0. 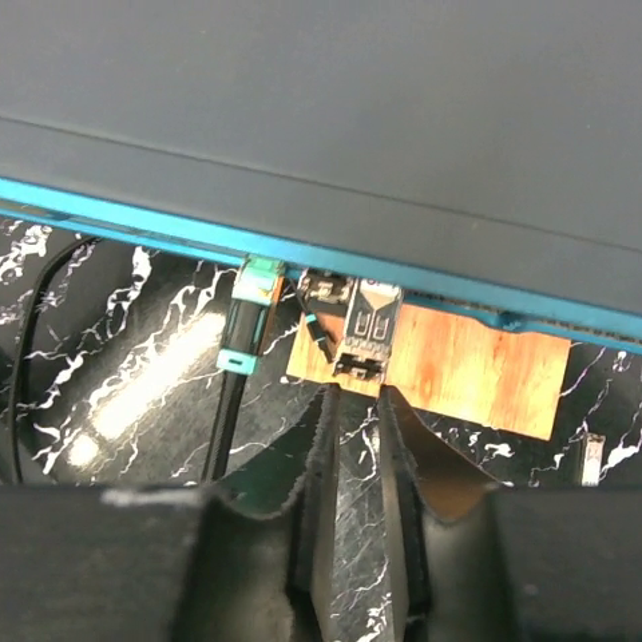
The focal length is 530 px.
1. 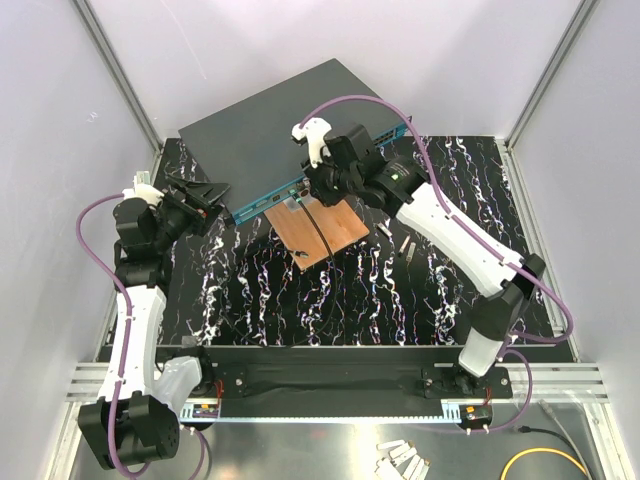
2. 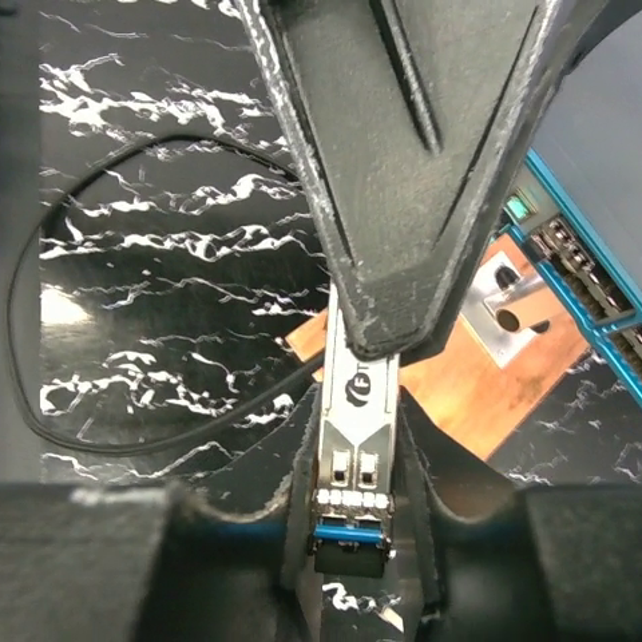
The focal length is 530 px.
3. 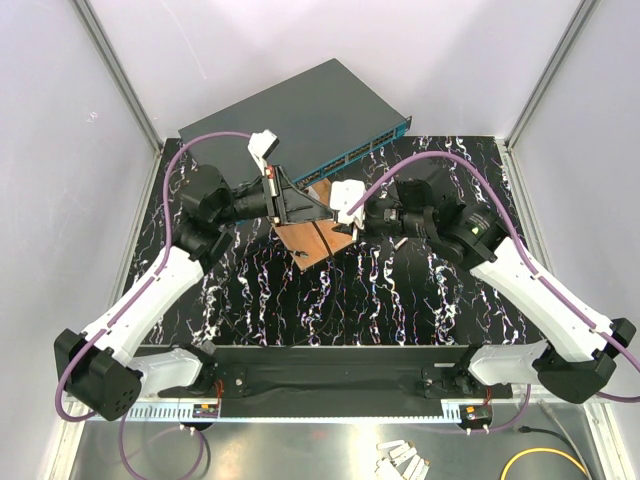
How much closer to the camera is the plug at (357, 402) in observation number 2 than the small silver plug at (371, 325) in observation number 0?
0.9 inches.
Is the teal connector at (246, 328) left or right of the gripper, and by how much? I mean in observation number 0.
Left 1.3 inches.
